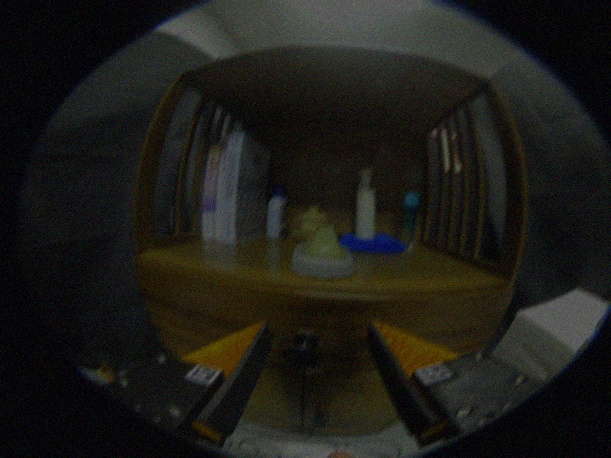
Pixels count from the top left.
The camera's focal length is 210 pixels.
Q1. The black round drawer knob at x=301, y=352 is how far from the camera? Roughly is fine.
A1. Roughly 164 mm

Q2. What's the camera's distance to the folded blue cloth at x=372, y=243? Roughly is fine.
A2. Roughly 376 mm

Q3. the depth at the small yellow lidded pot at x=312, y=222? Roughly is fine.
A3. Roughly 430 mm

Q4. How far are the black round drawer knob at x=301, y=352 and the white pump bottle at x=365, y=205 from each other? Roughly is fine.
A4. Roughly 377 mm

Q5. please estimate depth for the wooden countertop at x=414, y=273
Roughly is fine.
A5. Roughly 244 mm

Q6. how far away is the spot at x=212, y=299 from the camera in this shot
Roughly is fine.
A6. Roughly 213 mm

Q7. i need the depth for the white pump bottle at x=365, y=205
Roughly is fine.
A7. Roughly 455 mm

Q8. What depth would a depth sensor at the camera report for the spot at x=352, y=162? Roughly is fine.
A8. Roughly 531 mm

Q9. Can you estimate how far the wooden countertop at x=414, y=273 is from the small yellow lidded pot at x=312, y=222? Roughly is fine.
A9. Roughly 241 mm

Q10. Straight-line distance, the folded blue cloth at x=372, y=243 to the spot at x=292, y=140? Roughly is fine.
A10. Roughly 401 mm

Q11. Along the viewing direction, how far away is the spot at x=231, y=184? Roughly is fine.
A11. Roughly 367 mm

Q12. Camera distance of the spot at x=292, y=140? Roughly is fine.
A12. Roughly 548 mm

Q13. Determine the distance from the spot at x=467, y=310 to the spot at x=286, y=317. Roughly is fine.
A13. Roughly 215 mm

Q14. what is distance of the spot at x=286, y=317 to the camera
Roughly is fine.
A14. Roughly 201 mm

